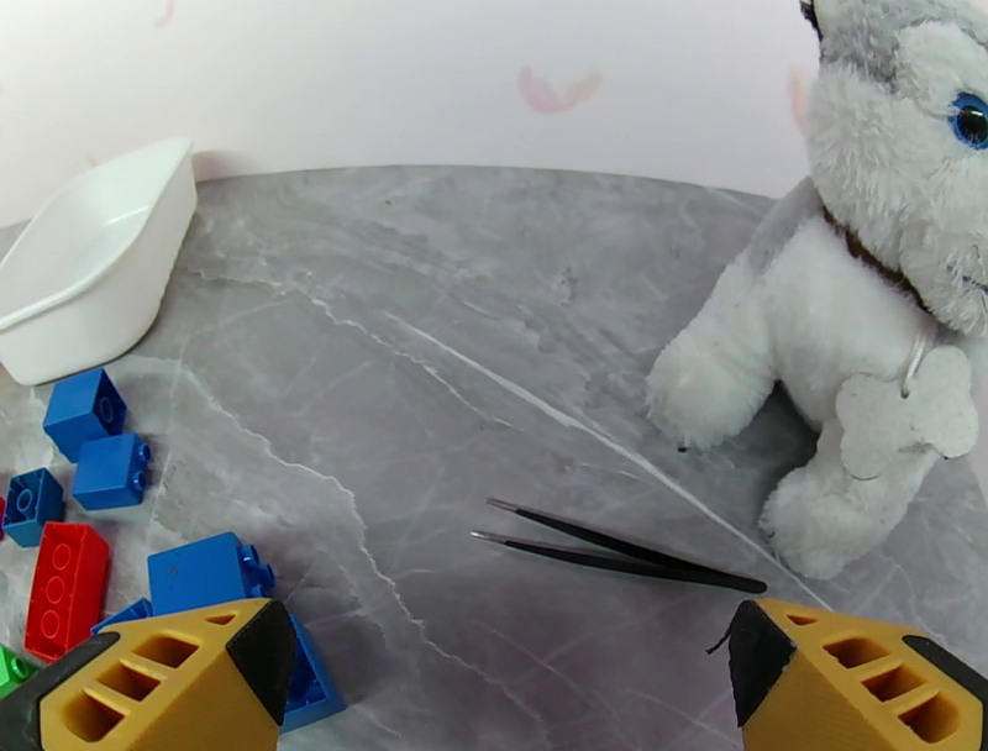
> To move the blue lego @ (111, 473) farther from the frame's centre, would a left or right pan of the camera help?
right
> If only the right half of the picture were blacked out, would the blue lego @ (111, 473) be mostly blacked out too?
no
